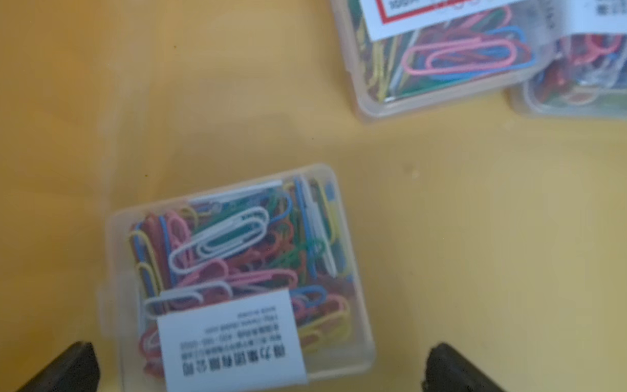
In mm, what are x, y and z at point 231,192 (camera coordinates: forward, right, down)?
(95, -24, -1)

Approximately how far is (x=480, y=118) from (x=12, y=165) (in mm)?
143

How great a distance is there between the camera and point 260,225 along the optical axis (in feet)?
0.313

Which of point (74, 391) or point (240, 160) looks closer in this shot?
point (74, 391)

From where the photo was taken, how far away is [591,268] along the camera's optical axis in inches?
4.81

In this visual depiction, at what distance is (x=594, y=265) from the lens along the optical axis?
0.401 feet

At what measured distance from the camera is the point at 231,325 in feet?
0.310

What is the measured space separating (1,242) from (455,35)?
0.134m

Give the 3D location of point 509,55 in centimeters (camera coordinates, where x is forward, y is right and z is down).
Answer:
(10.2, 5.3, -3.7)

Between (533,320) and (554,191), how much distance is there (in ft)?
0.124

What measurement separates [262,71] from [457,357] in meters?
0.097

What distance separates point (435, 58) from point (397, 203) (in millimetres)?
44

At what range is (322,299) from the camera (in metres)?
0.097

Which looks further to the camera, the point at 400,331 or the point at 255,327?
the point at 400,331

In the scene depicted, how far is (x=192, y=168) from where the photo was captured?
116 millimetres

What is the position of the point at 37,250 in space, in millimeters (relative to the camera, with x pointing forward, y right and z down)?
(91, -81, 15)

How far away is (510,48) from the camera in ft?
0.334

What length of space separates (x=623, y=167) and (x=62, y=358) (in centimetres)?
17.0

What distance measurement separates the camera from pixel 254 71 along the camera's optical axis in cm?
11.8

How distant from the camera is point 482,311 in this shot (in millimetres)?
120

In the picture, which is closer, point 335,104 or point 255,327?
point 255,327
